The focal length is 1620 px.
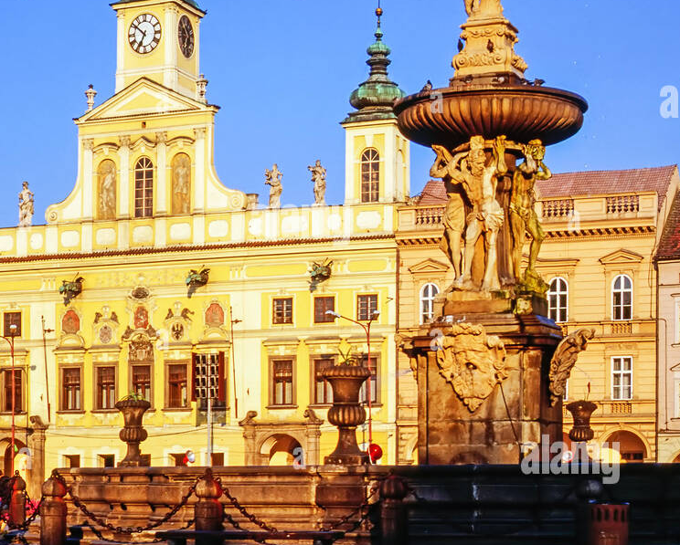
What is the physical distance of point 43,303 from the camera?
62.8 m

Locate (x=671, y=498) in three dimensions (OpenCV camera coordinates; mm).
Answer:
(3894, 2665, 19145)

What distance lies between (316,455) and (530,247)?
121 ft

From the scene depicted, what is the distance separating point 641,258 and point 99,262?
20.6 m

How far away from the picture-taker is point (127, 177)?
61.6 m

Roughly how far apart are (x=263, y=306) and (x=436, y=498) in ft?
133

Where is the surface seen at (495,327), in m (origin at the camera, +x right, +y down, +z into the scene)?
(1.93, 0.68, 20.07)

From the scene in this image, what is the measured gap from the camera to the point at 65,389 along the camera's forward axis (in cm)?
6219

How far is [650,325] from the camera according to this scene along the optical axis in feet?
179

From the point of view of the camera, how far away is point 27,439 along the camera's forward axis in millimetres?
61386

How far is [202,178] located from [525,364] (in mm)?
41270

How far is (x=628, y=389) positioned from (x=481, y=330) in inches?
1411

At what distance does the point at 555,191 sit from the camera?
195 ft

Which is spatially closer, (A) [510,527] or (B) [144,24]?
(A) [510,527]

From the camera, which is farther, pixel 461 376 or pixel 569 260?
pixel 569 260

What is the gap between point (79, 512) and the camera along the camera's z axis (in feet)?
74.4

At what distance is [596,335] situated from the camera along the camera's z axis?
54.8 metres

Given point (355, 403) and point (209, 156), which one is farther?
point (209, 156)

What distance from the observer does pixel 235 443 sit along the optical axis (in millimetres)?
58487

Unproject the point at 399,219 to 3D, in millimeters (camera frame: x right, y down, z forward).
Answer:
(2129, -1887, 57654)

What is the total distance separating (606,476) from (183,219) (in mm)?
42871
